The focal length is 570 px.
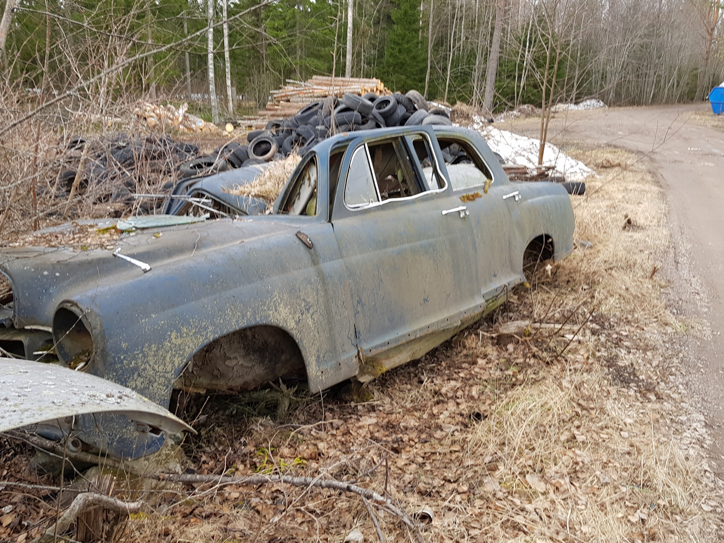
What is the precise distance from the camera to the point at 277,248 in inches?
132

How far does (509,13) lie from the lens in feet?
70.4

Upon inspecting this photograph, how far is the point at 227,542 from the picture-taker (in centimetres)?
260

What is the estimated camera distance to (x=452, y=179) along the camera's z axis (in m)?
4.71

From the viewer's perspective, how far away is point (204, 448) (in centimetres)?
338

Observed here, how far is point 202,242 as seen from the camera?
11.2ft

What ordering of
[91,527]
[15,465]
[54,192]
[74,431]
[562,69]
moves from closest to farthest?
[91,527] < [74,431] < [15,465] < [54,192] < [562,69]

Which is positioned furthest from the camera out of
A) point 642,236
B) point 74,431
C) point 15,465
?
point 642,236

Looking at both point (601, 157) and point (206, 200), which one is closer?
point (206, 200)

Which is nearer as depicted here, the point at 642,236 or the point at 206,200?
the point at 206,200

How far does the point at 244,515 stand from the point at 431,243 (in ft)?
7.31

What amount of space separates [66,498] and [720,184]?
12881 mm

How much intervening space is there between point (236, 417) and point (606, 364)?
287cm

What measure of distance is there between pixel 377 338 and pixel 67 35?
315 cm

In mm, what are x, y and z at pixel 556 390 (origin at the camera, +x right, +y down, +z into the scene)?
(1354, 826, 3992)

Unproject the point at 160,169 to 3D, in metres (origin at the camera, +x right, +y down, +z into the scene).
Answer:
(-3.40, -1.72, 9.38)

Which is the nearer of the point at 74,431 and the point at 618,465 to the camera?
the point at 74,431

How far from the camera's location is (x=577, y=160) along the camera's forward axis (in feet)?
45.8

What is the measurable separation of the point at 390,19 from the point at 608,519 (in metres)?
35.9

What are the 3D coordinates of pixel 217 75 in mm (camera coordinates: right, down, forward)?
(-7447, -10113, 28798)

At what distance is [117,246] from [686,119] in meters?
28.8

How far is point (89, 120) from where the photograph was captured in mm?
5703

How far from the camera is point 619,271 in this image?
647cm
